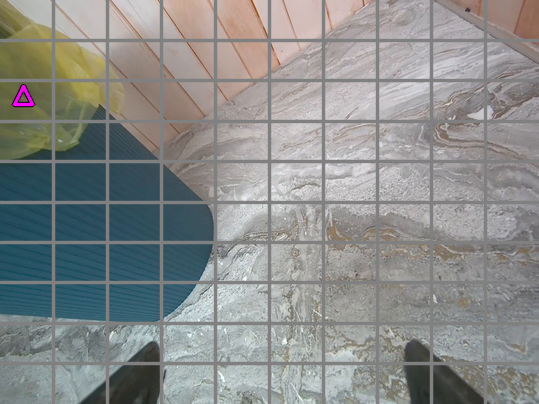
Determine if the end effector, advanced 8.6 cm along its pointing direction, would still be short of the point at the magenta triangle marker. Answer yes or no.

yes

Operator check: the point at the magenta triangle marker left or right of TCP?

left

